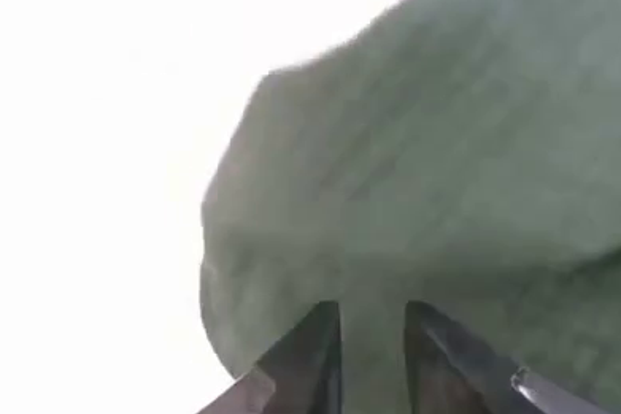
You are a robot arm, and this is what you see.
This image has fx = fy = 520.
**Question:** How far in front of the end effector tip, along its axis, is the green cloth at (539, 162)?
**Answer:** ~0.013 m

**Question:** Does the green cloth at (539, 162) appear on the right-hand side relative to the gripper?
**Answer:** yes

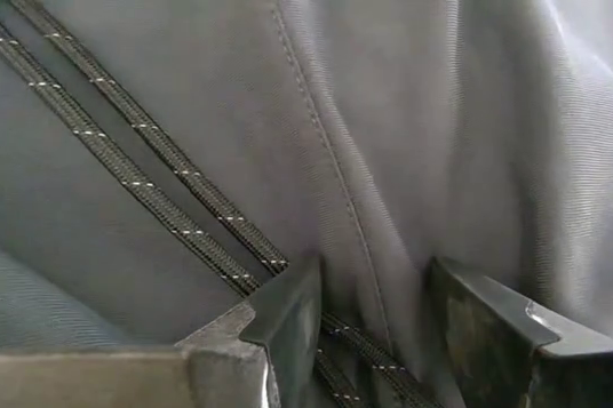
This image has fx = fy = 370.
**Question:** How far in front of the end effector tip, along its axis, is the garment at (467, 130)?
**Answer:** ~0.013 m

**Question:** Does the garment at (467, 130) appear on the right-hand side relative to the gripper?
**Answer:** yes

